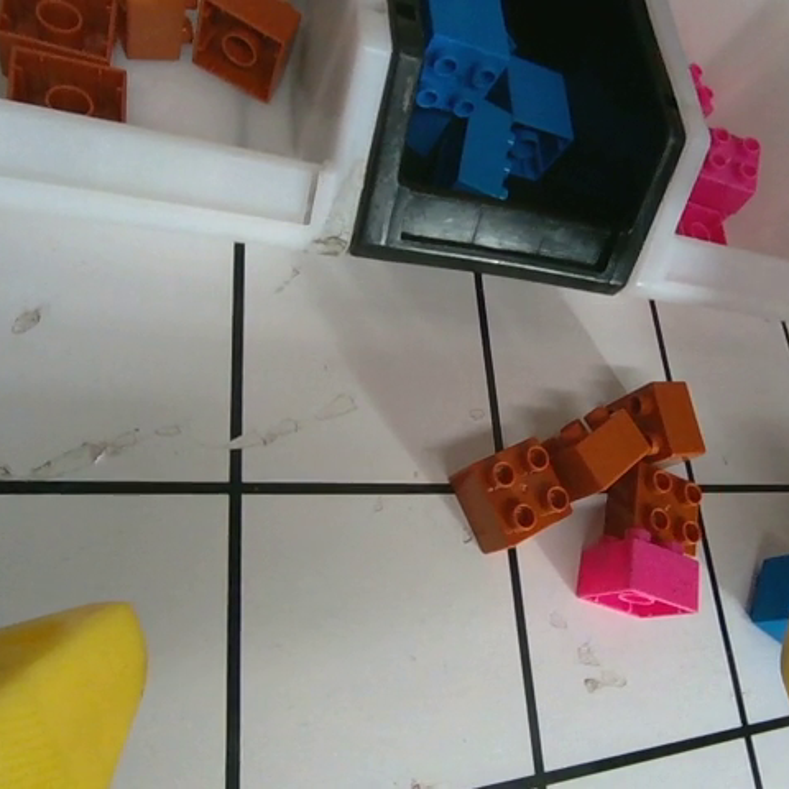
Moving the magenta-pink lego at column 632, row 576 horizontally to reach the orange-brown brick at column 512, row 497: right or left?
Left.
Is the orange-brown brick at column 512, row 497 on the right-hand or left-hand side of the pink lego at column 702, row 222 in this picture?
Left.
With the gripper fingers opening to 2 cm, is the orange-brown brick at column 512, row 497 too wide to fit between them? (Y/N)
Y.
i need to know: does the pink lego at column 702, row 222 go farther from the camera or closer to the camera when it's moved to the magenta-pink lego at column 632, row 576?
Closer.
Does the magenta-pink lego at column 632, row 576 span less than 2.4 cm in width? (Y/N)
N.
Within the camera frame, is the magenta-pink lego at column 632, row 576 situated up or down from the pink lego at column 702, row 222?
Down.
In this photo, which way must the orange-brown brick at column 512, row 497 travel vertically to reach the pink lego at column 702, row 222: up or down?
Up.
